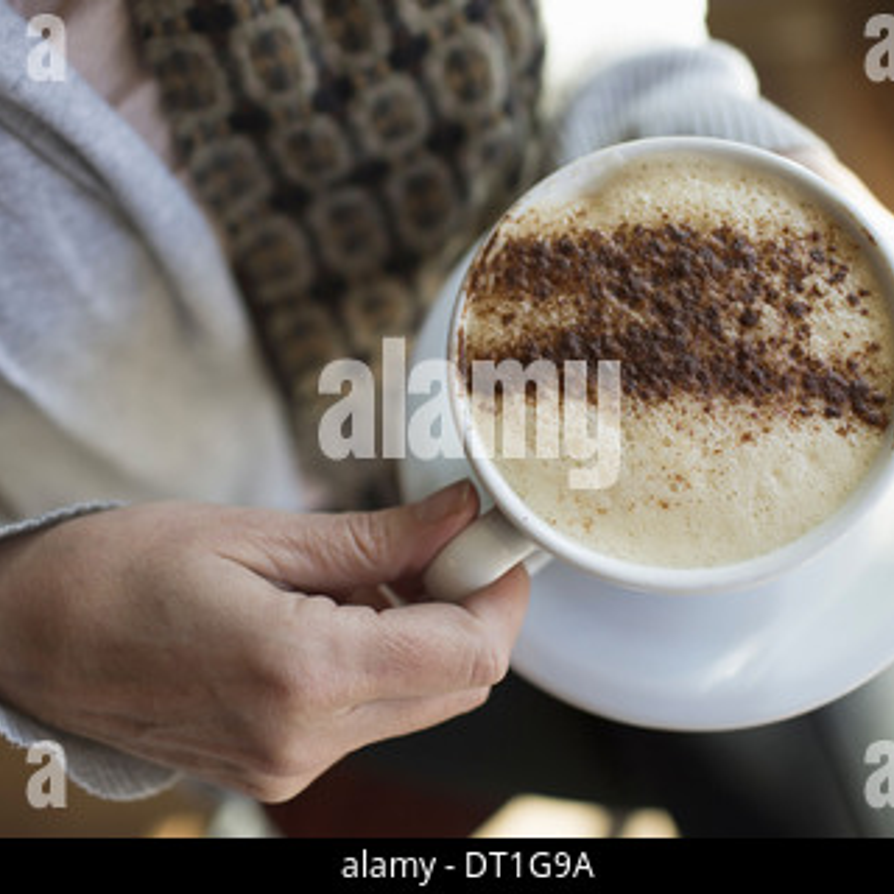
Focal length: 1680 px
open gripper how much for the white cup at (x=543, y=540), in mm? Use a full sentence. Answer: The breadth of the white cup at (x=543, y=540) is about 104 mm.
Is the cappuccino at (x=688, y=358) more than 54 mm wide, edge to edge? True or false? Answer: true
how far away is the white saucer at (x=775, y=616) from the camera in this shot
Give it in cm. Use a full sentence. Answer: The white saucer at (x=775, y=616) is at a depth of 41.5 cm.
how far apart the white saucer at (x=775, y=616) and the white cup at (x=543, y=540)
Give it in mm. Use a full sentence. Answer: From the white saucer at (x=775, y=616) to the white cup at (x=543, y=540) it is 74 mm.
